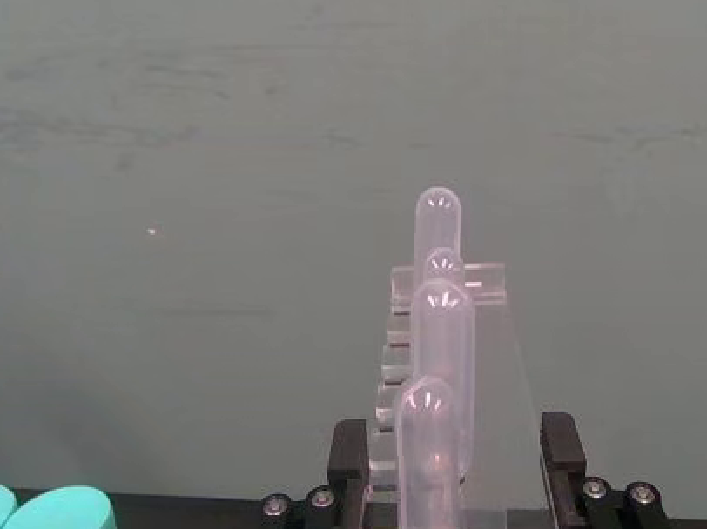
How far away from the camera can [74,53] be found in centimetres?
60.6

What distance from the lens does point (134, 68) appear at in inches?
23.74

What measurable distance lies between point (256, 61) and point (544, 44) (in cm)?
24.1

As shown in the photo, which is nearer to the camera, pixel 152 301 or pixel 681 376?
pixel 681 376

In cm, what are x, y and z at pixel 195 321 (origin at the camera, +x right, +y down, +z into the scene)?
(-15.4, 5.5, 70.6)

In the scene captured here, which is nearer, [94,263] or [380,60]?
[380,60]

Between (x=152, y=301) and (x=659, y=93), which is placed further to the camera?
(x=152, y=301)

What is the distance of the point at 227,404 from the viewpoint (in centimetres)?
74.7

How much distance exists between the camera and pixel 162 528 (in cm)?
41.5

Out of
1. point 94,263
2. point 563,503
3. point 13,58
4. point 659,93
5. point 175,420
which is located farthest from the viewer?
point 175,420

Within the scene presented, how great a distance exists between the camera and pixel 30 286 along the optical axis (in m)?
0.72

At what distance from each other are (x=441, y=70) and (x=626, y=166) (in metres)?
0.18

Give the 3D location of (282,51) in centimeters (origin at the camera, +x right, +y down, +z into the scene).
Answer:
(-5.9, -18.0, 57.2)

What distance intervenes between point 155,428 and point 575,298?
1.522ft

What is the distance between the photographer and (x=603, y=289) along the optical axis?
0.62 m

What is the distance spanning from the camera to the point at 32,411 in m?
0.79

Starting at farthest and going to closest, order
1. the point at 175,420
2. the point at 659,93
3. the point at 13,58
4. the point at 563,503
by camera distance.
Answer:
the point at 175,420, the point at 13,58, the point at 659,93, the point at 563,503

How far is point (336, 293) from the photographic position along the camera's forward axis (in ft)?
2.19

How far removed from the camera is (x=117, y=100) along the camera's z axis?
61.8cm

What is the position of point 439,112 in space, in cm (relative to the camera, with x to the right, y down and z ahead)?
(7.3, -13.0, 57.1)

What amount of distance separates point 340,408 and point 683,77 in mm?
458

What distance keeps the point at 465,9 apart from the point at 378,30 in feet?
0.24

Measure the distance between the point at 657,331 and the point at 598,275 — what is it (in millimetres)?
83
